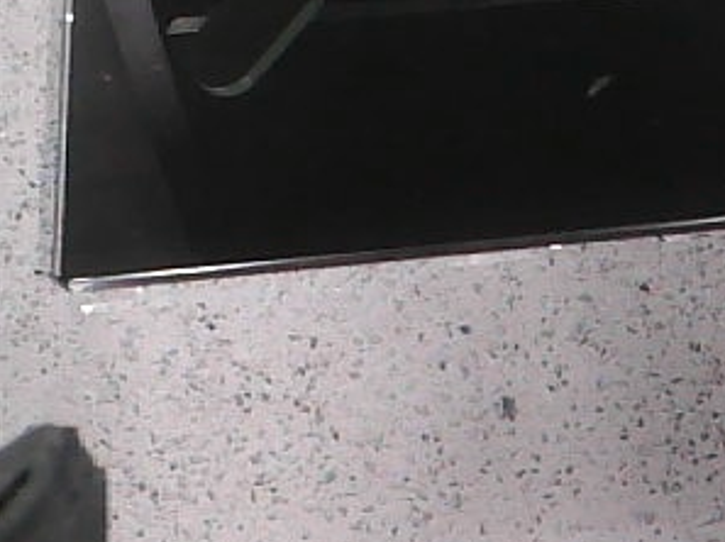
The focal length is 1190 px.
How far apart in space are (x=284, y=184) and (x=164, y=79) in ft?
0.161

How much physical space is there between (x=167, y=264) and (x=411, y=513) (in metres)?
0.090

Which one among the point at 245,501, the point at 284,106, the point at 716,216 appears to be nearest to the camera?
the point at 245,501

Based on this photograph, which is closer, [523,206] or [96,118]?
[523,206]

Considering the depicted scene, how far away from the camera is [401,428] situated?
0.288m

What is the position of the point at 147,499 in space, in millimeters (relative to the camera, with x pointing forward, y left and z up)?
(284, 49, -53)

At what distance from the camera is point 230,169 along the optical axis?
323 mm

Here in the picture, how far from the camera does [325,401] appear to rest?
0.959 ft

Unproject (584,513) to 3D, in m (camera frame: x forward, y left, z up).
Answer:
(0.276, -0.052, -0.056)

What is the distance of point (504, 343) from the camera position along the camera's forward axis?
297mm

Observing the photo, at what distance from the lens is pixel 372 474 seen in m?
0.283

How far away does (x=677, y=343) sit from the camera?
294mm

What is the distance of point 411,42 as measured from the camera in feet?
1.115

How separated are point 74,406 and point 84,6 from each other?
0.123m

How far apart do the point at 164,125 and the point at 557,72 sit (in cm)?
10.9

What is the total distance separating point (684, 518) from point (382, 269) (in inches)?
3.82

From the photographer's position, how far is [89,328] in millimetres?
306

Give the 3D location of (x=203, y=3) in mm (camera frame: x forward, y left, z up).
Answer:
(351, 46, 77)

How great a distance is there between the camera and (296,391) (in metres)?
0.294

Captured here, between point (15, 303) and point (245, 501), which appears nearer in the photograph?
point (245, 501)

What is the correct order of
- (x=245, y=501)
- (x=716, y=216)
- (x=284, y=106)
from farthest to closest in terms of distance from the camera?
(x=284, y=106)
(x=716, y=216)
(x=245, y=501)

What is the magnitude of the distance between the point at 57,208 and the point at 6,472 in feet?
0.762
